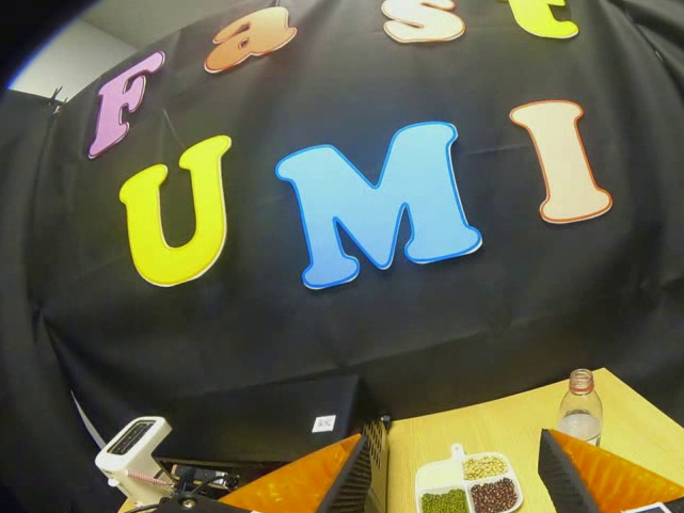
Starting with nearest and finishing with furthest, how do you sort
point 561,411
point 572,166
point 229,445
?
point 561,411 → point 229,445 → point 572,166

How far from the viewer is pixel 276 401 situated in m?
0.502

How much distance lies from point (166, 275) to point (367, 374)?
0.476m

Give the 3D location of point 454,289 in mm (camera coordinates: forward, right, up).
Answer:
(574, 196, -65)

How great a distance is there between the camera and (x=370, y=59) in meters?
0.577

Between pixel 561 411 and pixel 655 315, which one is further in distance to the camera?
pixel 655 315

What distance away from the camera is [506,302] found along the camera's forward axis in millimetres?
558

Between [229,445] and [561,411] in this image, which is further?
[229,445]

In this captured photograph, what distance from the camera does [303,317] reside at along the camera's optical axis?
0.627 m

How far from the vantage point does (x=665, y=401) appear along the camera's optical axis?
0.444 meters

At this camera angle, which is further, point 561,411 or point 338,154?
point 338,154

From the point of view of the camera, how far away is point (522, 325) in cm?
55.5

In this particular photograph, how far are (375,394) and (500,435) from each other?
26.1 centimetres

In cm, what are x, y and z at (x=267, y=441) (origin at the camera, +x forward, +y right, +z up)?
(38.6, -11.7, -26.4)

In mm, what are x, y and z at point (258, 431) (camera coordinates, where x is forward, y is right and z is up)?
(416, -135, -266)

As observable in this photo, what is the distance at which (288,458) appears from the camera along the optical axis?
1.101 feet

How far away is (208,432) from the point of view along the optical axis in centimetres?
44.3

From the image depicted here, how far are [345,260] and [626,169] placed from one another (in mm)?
590

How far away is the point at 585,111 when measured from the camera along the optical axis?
497 millimetres

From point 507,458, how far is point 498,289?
33.9 centimetres

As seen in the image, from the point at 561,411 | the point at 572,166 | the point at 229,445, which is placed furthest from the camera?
the point at 572,166

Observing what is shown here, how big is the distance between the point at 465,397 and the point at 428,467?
0.675 ft

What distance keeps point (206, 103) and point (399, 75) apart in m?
0.406
